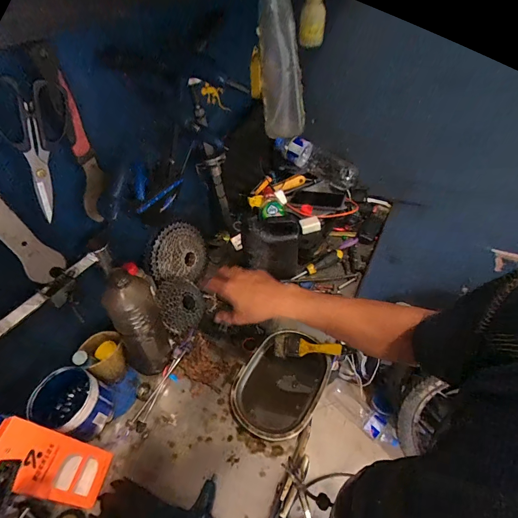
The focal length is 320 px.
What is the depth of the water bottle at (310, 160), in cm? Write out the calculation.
Edges: (275, 140), (356, 183)
Actual size across the view ≈ 27.7 cm
Size in pixels = sqrt((356 - 275)^2 + (183 - 140)^2) = 92 px
Distance from the camera = focal length * actual size / size in pixels = 320 * 27.7 / 92 = 96.3 cm
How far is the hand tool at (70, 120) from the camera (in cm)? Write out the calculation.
Edges: (37, 41), (102, 221)
Actual size across the view ≈ 27.2 cm
Size in pixels = sqrt((102 - 37)^2 + (221 - 41)^2) = 191 px
Distance from the camera = focal length * actual size / size in pixels = 320 * 27.2 / 191 = 45.6 cm
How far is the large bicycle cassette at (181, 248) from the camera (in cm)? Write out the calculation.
Edges: (179, 221), (179, 279)
Actual size across the view ≈ 13.5 cm
Size in pixels = 279 - 221 = 58 px
Distance from the camera = focal length * actual size / size in pixels = 320 * 13.5 / 58 = 74.5 cm
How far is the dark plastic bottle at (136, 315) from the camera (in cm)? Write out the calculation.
Edges: (116, 268), (156, 374)
Actual size across the view ≈ 20.8 cm
Size in pixels = sqrt((156 - 116)^2 + (374 - 268)^2) = 113 px
Distance from the camera = focal length * actual size / size in pixels = 320 * 20.8 / 113 = 58.9 cm
